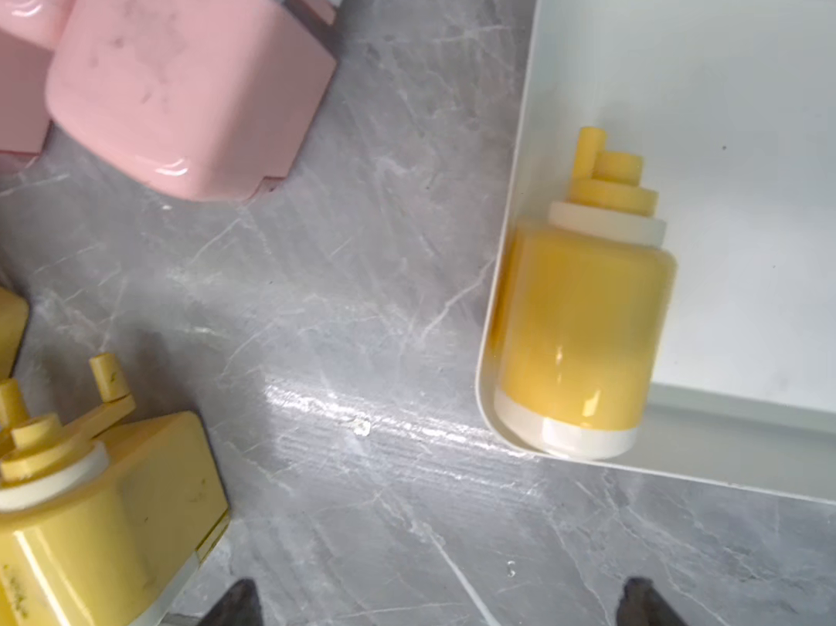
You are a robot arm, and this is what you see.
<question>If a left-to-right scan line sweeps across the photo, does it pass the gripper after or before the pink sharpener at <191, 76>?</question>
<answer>After</answer>
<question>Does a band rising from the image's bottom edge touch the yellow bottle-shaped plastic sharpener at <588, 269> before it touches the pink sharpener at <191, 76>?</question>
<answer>Yes</answer>
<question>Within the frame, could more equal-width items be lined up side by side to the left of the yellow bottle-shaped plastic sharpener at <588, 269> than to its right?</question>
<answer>Yes</answer>
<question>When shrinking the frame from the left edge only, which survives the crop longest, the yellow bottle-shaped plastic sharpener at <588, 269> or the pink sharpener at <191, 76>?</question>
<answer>The yellow bottle-shaped plastic sharpener</answer>
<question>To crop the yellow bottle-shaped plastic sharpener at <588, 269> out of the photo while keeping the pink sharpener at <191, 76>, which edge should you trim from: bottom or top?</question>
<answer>Bottom</answer>
